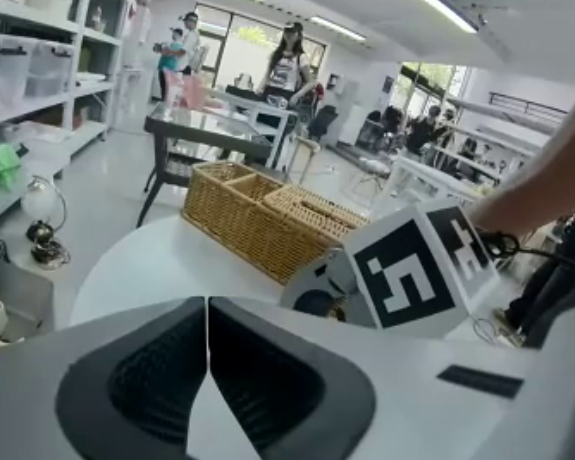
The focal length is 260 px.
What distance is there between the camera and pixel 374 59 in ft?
15.726

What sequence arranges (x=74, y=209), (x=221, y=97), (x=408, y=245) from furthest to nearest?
(x=221, y=97) → (x=74, y=209) → (x=408, y=245)

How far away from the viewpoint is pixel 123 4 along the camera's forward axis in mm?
1438

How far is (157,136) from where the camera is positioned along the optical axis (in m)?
1.036

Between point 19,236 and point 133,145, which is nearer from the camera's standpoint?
point 19,236

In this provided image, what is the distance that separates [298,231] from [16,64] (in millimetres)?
1148

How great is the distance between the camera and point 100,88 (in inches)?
61.29

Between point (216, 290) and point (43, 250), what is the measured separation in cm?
103.2

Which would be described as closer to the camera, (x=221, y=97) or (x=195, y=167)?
(x=195, y=167)

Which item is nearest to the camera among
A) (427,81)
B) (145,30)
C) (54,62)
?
(54,62)

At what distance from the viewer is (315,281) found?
243 millimetres

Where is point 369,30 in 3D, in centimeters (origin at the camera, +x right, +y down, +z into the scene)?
(177.4, -357.5, 410.9)

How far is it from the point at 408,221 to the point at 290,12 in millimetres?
5512

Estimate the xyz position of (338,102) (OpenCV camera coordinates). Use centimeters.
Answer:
(115.7, -255.6, 509.3)

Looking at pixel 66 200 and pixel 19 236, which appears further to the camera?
pixel 66 200

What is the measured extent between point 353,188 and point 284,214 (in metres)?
3.787

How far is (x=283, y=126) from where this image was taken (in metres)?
2.422

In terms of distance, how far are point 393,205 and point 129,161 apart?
3.432m

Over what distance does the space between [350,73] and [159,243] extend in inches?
224.95

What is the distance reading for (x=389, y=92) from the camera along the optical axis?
5.191 metres

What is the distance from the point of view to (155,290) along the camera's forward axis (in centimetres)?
27.9

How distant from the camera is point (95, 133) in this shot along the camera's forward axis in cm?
177.6

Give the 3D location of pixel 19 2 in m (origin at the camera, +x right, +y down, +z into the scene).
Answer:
(-1.060, -0.925, 0.427)
